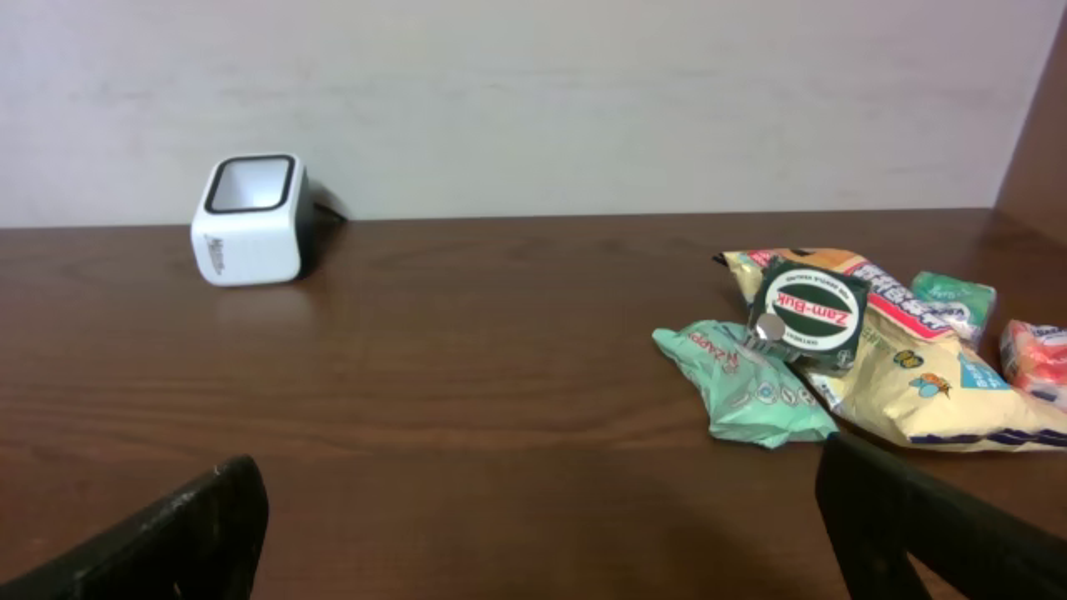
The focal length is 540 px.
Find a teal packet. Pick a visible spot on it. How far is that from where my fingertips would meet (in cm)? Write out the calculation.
Where the fingertips would meet: at (527, 496), depth: about 9.5 cm
Teal packet: at (764, 410), depth: about 30.7 cm
Forward = object depth - fingertip depth = 30.7 - 9.5 = 21.2 cm
Right of the fingertips: about 13.5 cm
Down from the fingertips: about 3.0 cm
Total distance = sqrt(forward^2 + right^2 + down^2) = sqrt(21.2^2 + 13.5^2 + 3.0^2) = 25.3 cm
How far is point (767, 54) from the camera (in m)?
0.537
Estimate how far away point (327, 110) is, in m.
0.553
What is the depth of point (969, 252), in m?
0.531
